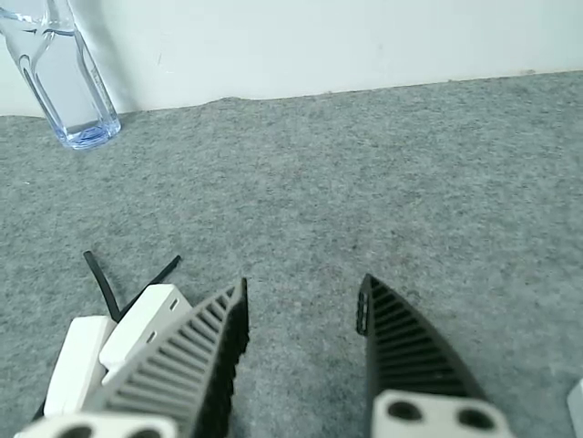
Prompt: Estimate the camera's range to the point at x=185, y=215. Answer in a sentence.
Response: That's 0.320 metres.

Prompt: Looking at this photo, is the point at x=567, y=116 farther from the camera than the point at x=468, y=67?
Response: no

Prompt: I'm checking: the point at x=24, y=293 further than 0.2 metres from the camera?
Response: yes

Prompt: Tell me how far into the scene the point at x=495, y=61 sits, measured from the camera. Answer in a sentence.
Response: That's 0.416 metres.

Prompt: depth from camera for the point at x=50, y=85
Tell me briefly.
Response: Somewhere near 0.365 metres.

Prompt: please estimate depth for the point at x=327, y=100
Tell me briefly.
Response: 0.428 metres from the camera.

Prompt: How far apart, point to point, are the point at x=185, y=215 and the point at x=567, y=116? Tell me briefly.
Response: Close to 0.342 metres.

